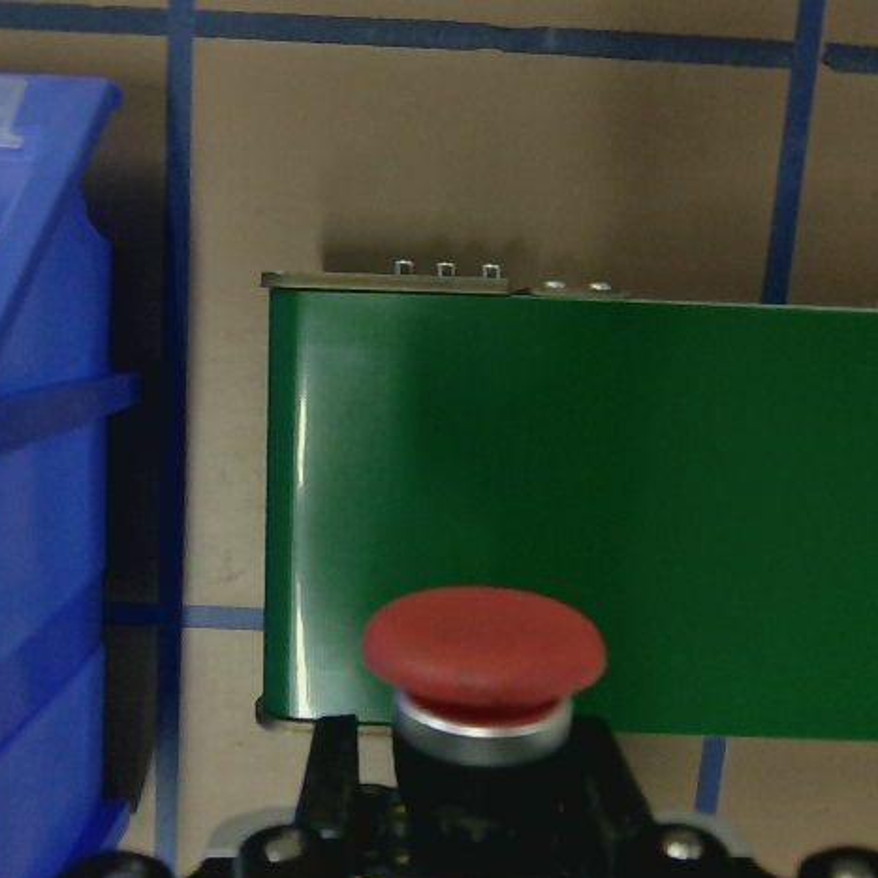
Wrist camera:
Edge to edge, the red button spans thirty-eight millimetres.
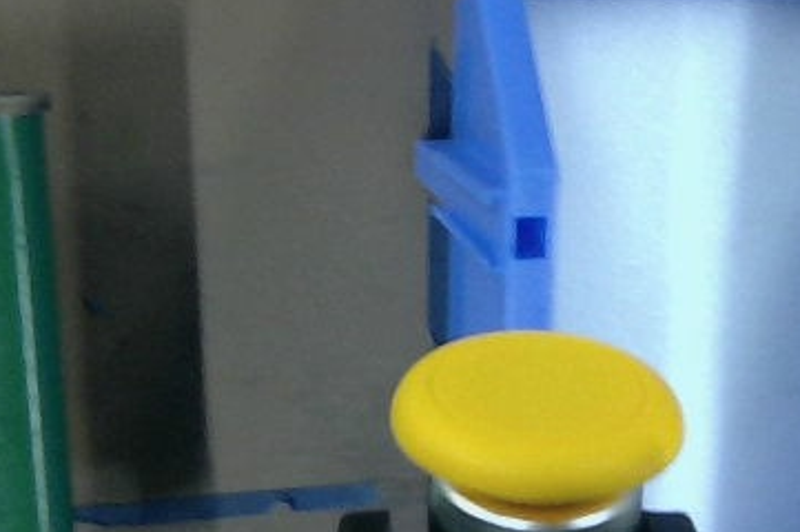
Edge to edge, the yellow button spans forty-two millimetres.
